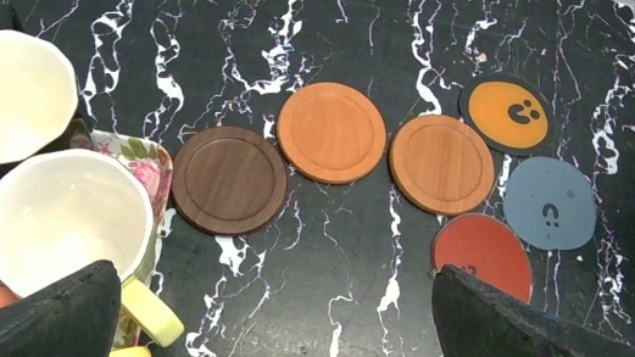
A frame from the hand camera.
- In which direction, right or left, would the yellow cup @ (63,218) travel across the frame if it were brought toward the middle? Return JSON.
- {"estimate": "right"}
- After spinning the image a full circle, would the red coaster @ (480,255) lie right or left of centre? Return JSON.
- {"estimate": "right"}
